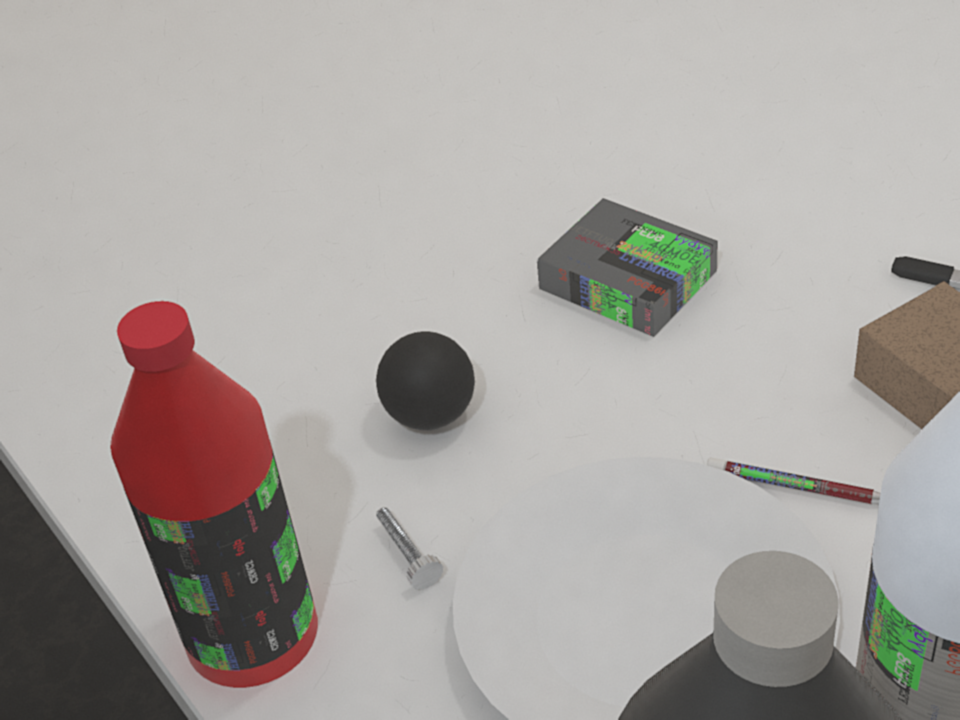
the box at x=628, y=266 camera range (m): 0.90
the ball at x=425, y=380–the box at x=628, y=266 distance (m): 0.17
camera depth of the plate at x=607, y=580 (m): 0.76
